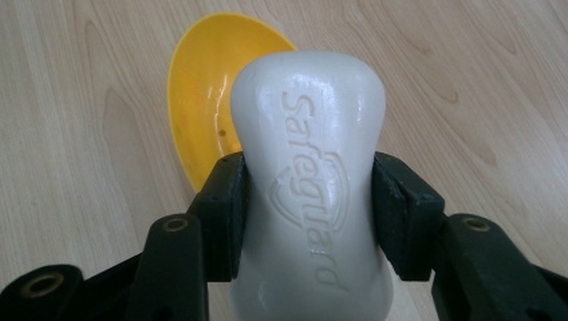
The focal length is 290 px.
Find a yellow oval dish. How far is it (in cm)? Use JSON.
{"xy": [228, 39], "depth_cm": 15.8}
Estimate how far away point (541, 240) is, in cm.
18.2
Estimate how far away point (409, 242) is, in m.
0.07
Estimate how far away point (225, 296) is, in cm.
17.1
